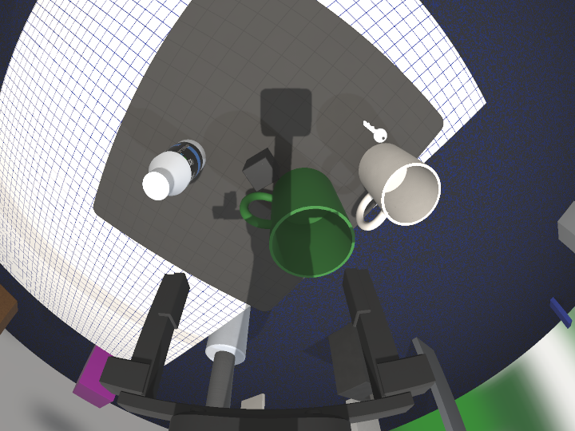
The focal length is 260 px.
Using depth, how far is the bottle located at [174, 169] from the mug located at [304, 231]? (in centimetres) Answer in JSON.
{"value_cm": 18.9}
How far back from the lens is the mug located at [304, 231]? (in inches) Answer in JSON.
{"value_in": 14.0}
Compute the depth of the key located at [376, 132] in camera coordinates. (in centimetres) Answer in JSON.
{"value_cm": 31.2}
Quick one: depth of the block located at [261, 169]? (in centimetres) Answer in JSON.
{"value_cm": 28.7}
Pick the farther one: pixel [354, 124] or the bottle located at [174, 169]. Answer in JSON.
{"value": "pixel [354, 124]"}
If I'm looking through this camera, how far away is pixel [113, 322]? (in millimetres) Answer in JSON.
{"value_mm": 494}
